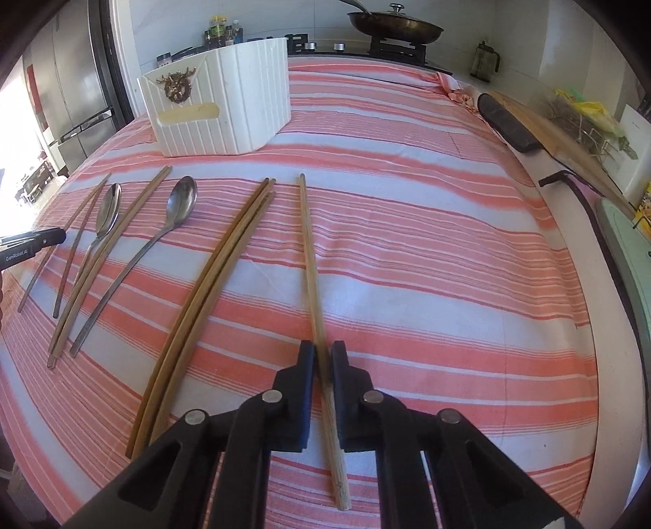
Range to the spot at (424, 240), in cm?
16.4
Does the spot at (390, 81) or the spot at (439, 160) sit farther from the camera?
spot at (390, 81)
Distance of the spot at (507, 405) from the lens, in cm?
10.0
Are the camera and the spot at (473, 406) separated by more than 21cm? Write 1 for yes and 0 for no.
0
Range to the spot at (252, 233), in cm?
16.9
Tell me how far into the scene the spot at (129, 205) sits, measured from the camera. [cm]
20.0
